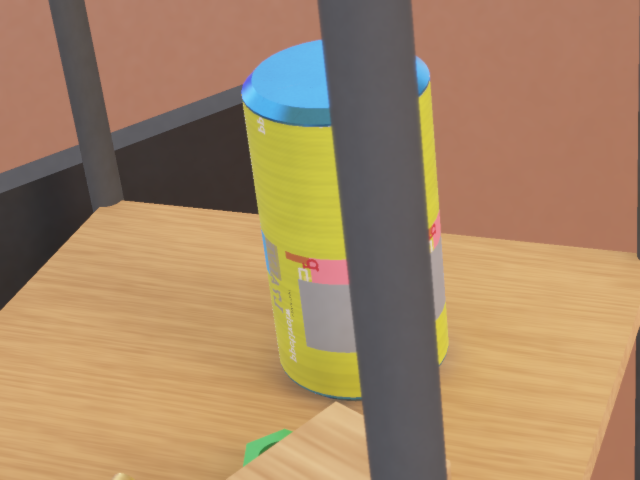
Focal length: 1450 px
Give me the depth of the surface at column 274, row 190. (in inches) 19.8 in
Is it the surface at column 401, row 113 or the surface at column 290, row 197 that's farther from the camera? The surface at column 290, row 197
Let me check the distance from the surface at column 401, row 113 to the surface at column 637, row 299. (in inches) 14.0 in
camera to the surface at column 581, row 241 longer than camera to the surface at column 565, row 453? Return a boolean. True
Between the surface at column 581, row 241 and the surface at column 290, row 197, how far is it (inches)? 89.7 in
